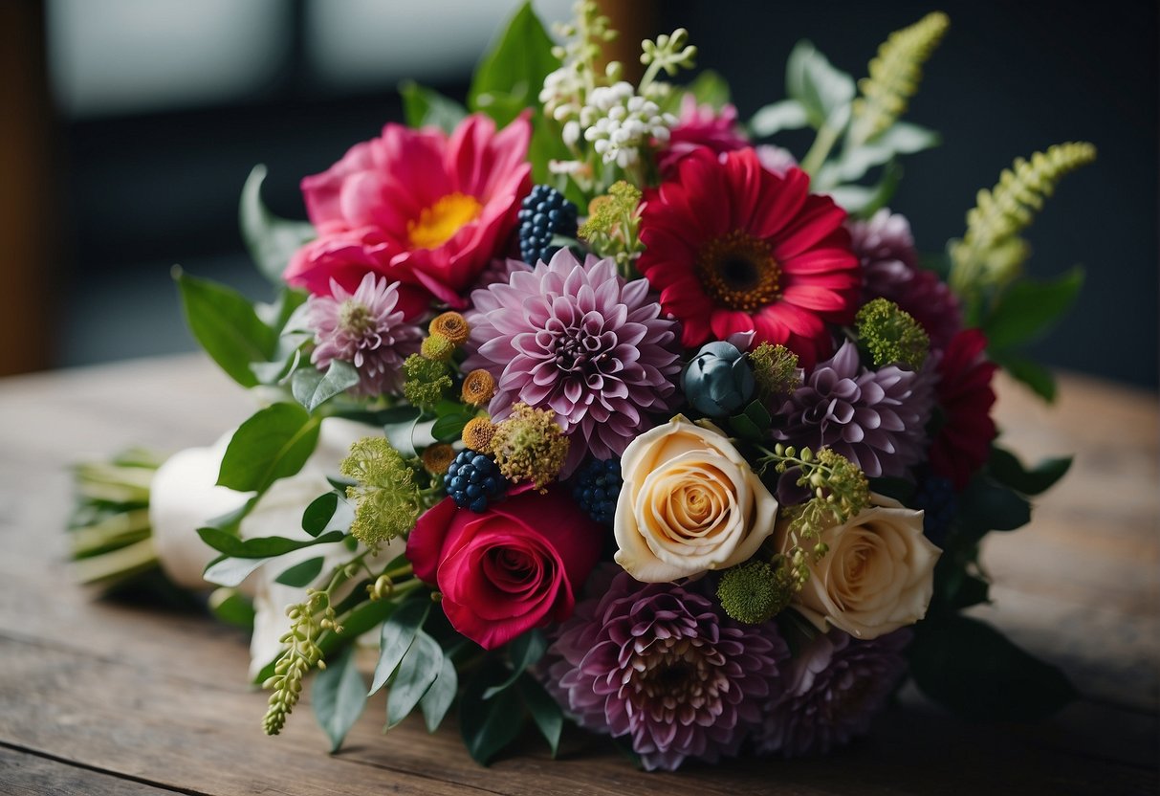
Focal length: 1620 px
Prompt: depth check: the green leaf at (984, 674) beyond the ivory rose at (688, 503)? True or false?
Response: True

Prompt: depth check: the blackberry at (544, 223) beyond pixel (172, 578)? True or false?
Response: False

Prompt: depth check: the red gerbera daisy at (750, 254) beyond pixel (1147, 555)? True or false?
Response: False

